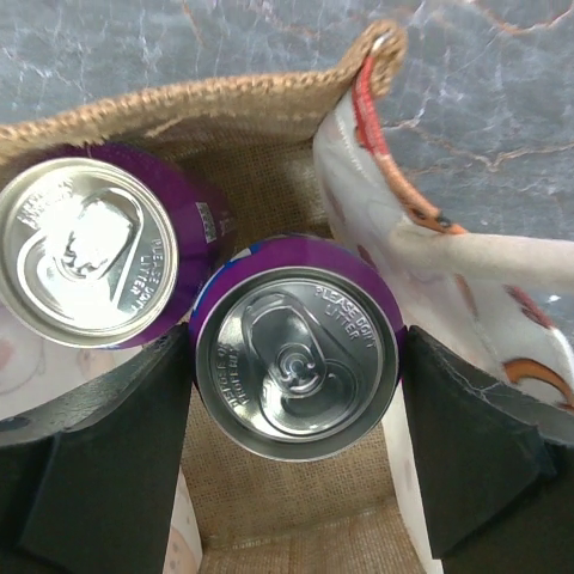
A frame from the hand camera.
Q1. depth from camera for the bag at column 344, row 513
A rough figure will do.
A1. 27 centimetres.

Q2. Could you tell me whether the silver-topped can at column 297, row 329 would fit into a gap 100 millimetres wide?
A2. Yes.

